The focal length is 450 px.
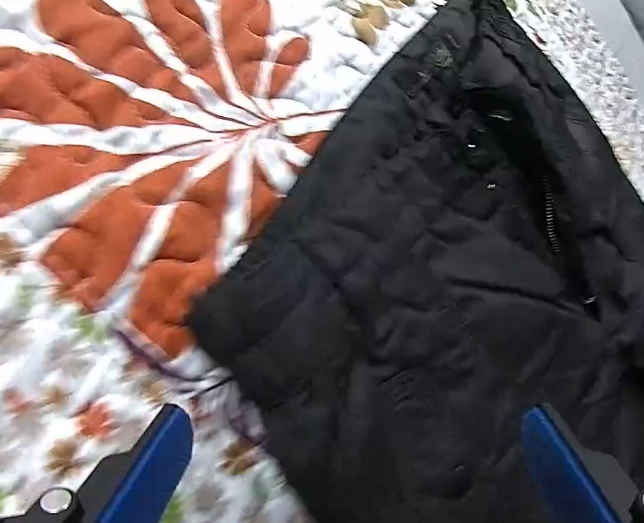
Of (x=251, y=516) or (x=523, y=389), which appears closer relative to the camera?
(x=251, y=516)

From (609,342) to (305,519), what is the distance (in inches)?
8.88

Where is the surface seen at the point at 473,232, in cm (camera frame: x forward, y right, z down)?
(20.6, 7.2, -1.4)

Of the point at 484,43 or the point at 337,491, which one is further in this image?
the point at 484,43

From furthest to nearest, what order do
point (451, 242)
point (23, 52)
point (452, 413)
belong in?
point (451, 242) > point (452, 413) > point (23, 52)

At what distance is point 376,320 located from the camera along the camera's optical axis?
0.163m

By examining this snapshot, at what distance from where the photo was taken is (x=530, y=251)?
0.229 m

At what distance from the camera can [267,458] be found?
5.67 inches

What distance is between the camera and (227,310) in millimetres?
136

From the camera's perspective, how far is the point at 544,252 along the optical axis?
23.6 centimetres

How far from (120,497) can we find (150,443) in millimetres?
20

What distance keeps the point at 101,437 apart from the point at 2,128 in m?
0.103

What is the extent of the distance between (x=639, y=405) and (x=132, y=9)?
42.8cm

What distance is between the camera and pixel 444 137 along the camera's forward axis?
213mm

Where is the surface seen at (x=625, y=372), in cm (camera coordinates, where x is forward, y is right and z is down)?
(26.4, 22.0, 7.9)

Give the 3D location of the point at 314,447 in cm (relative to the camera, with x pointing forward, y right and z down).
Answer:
(13.8, -0.3, 6.1)

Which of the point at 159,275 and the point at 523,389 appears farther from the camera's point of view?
the point at 523,389

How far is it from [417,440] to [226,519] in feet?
0.260

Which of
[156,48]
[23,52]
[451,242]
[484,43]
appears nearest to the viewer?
[23,52]

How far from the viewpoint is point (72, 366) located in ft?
0.380

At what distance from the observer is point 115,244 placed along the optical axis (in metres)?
0.131

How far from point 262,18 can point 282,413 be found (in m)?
0.163

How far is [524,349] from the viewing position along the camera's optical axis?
0.668ft
